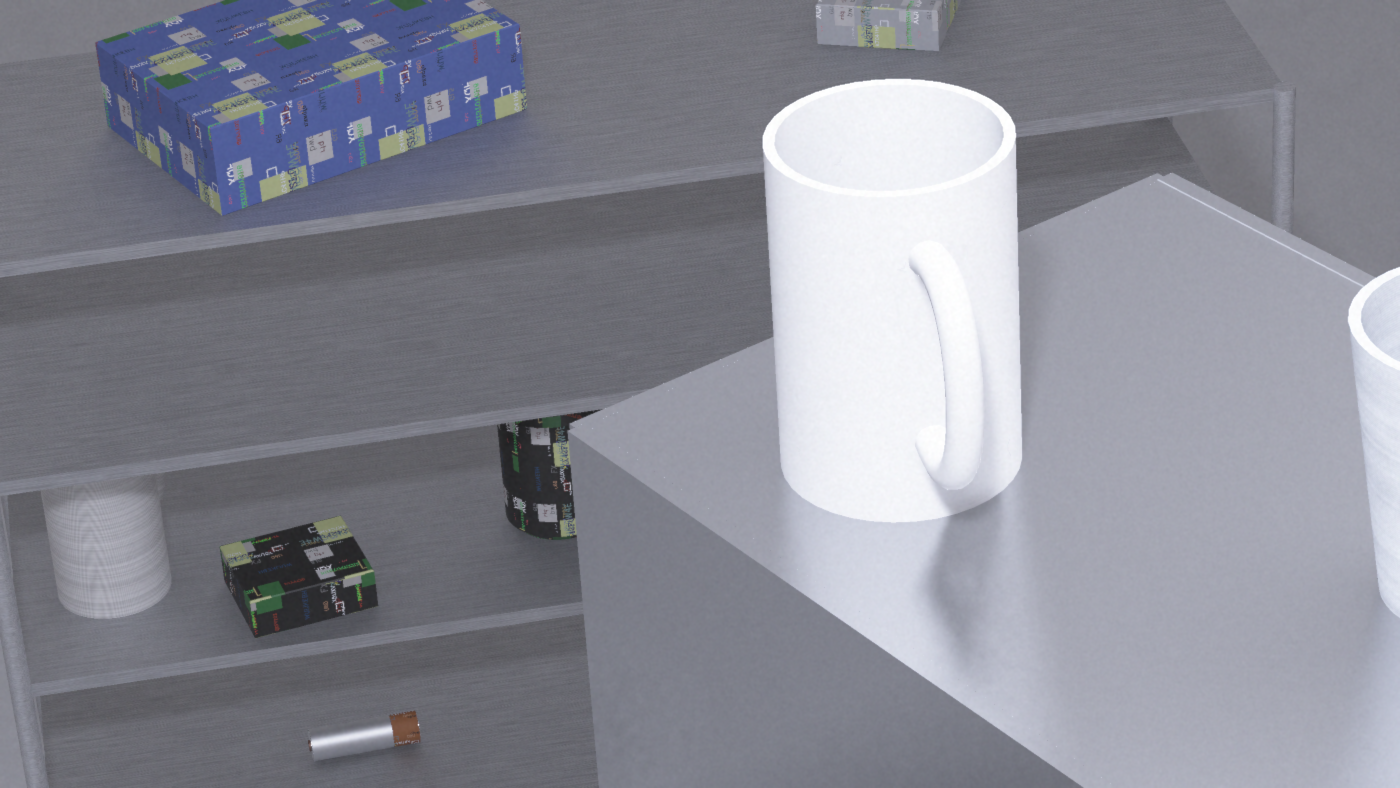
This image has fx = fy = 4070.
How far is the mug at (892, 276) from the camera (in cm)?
110.7
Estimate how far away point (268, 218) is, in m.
2.341
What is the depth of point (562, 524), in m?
2.550
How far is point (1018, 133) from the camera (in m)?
2.391
